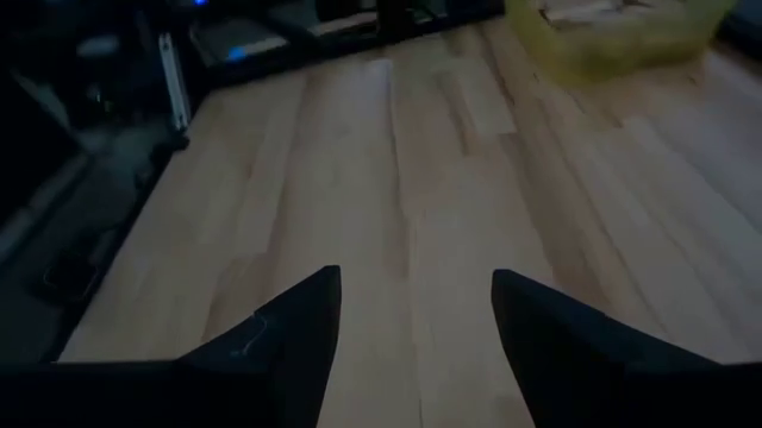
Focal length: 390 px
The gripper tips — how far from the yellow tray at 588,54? Approx. 426 millimetres
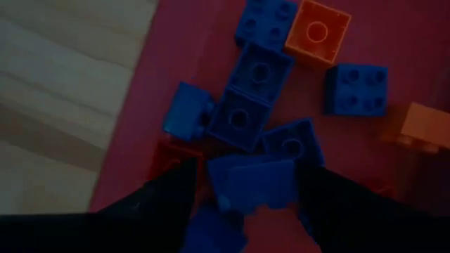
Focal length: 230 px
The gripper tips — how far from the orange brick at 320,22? Approx. 105 millimetres
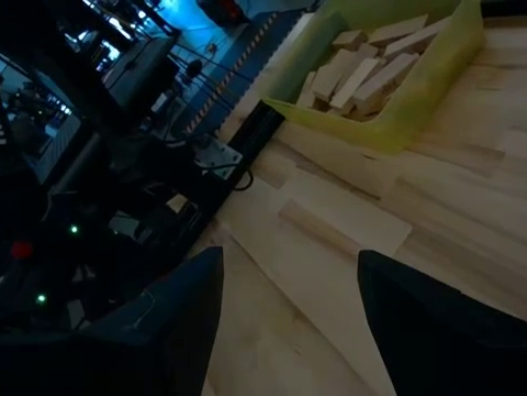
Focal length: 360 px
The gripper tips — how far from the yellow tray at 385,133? Approx. 292 millimetres
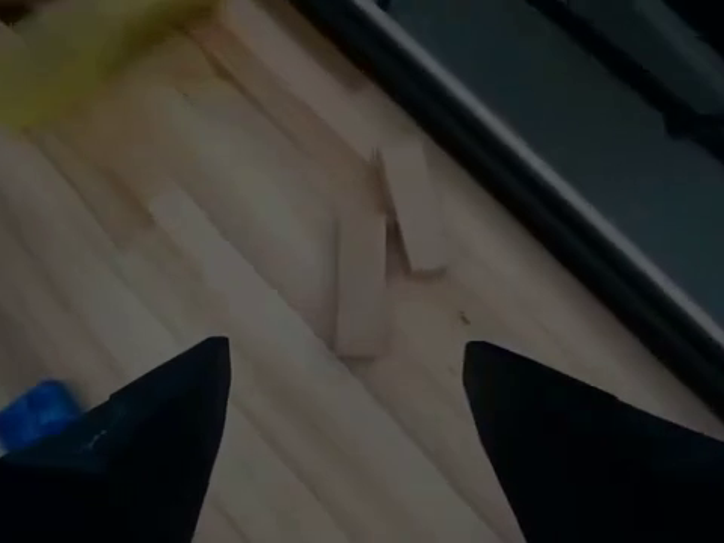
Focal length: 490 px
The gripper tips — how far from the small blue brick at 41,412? Approx. 191 millimetres
